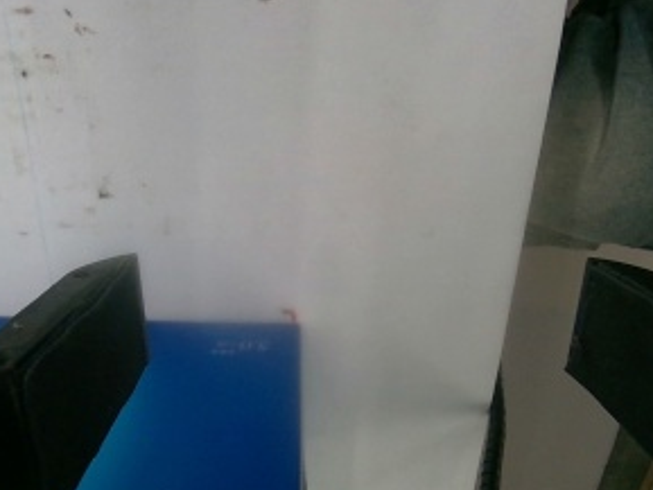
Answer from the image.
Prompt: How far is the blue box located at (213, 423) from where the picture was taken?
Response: 22.9 cm

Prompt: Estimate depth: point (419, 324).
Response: 32.8 cm

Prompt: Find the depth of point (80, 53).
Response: 25.8 cm

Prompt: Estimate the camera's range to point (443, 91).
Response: 27.7 cm

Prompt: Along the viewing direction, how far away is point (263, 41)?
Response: 26.2 cm

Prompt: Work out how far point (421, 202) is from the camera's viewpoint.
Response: 29.9 cm

